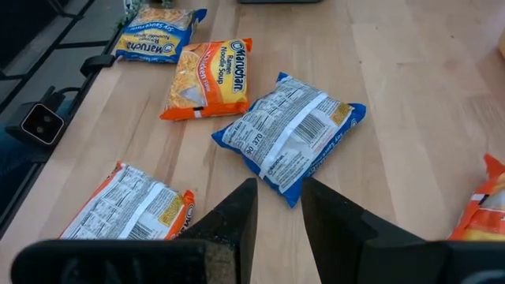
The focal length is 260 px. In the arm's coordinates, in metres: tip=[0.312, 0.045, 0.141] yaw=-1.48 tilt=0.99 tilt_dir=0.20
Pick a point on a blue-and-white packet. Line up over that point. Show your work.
Blue-and-white packet: at (291, 135)
Spot straight below the gripper: (291, 258)
Error right in the picture ~ 0.010 m
Error up in the picture ~ 0.103 m
Picture right, in the arm's axes = (cos(yaw), sin(yaw)) = (cos(-1.48), sin(-1.48)) = (0.091, -0.996)
Picture up, in the arm's axes = (-sin(yaw), cos(yaw)) = (0.996, 0.091)
Move = error right * picture right + error up * picture up = 0.010 * (0.091, -0.996) + 0.103 * (0.996, 0.091) = (0.103, -0.001) m
Goal = tip + move = (0.312, 0.045) + (0.103, -0.001) = (0.415, 0.044) m
Distance to move = sqrt(0.103**2 + (-0.001)**2) = 0.103 m
Lined up to begin with (within 0.02 m)? 0.103 >= 0.02, so no
